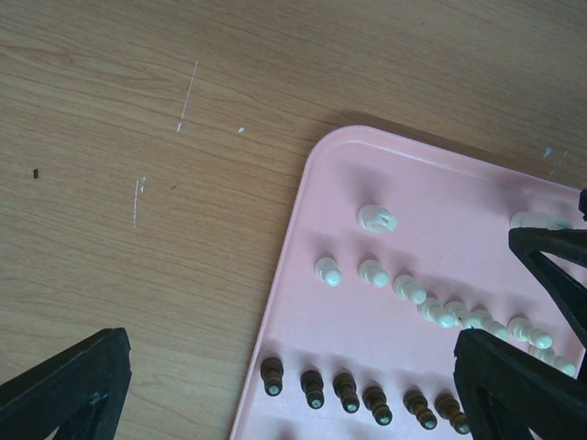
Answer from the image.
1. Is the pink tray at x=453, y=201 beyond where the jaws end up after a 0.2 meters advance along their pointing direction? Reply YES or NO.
NO
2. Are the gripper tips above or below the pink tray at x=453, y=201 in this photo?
below
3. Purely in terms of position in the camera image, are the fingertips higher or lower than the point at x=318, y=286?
lower
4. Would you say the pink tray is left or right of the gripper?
right
